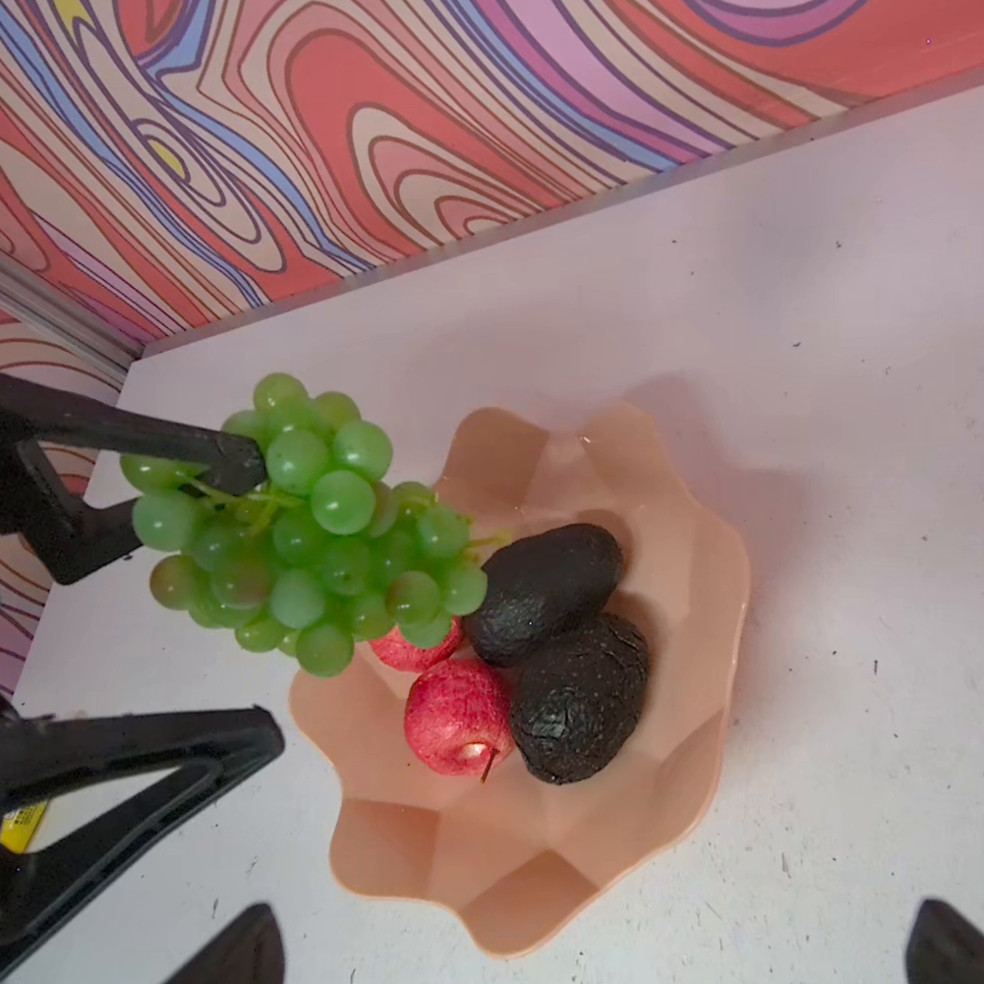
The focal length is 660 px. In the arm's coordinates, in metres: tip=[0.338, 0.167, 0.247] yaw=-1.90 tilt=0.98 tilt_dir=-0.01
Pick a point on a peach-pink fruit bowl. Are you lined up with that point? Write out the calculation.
Peach-pink fruit bowl: pixel (526, 871)
Where the gripper would land, going straight down: (805, 904)
Offset right in the picture ≈ -0.119 m
Offset up in the picture ≈ 0.013 m
Picture right, in the arm's axes = (cos(yaw), sin(yaw)) = (cos(-1.90), sin(-1.90)) = (-0.323, -0.946)
Picture up, in the arm's axes = (-sin(yaw), cos(yaw)) = (0.946, -0.323)
Move = offset right × picture right + offset up × picture up = -0.119 × (-0.323, -0.946) + 0.013 × (0.946, -0.323) = (0.051, 0.108) m
Goal = tip + move = (0.338, 0.167) + (0.051, 0.108) = (0.389, 0.275) m
Length of the move = √(0.051² + 0.108²) = 0.119 m
Lined up (within 0.02 m)? 0.119 ≥ 0.02, so no
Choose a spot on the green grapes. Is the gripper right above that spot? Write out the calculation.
Green grapes: pixel (310, 547)
Where the gripper would land, going straight down: (805, 904)
Offset right in the picture ≈ -0.112 m
Offset up in the picture ≈ 0.100 m
Picture right, in the arm's axes = (cos(yaw), sin(yaw)) = (cos(-1.90), sin(-1.90)) = (-0.323, -0.946)
Picture up, in the arm's axes = (-sin(yaw), cos(yaw)) = (0.946, -0.323)
Move = offset right × picture right + offset up × picture up = -0.112 × (-0.323, -0.946) + 0.100 × (0.946, -0.323) = (0.131, 0.074) m
Goal = tip + move = (0.338, 0.167) + (0.131, 0.074) = (0.469, 0.241) m
Length of the move = √(0.131² + 0.074²) = 0.150 m
Lined up (within 0.02 m)? 0.150 ≥ 0.02, so no
